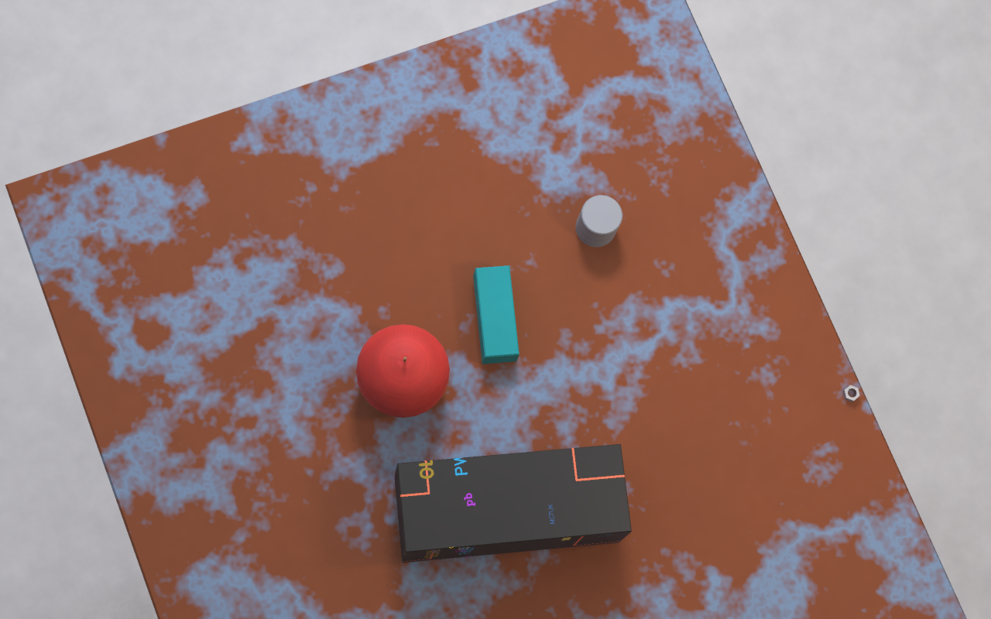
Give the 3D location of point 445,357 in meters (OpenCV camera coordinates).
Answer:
(-0.043, 0.042, 1.547)

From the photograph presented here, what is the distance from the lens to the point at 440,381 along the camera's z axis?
153.7 centimetres

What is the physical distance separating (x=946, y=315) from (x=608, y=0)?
36.34 inches

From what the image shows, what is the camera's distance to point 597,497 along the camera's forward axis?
1510mm

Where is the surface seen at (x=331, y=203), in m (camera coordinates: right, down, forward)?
(-0.150, -0.097, 1.631)

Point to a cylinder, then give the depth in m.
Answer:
(598, 220), 1.607 m

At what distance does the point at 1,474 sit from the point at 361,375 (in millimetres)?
889

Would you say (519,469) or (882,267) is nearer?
(519,469)

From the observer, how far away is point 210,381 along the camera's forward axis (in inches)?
62.11

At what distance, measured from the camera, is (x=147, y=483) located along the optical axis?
60.98 inches

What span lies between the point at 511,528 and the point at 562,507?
0.155 ft

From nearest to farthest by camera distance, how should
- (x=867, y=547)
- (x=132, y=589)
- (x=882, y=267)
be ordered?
1. (x=867, y=547)
2. (x=132, y=589)
3. (x=882, y=267)

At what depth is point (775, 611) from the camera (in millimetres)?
1569

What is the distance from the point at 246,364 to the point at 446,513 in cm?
23.6

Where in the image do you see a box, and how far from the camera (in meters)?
(512, 503), 1.502 meters

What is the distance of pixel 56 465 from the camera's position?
2.258 m

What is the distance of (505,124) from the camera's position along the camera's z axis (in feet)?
5.467

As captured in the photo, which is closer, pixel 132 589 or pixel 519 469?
pixel 519 469

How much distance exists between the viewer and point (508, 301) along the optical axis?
1593mm
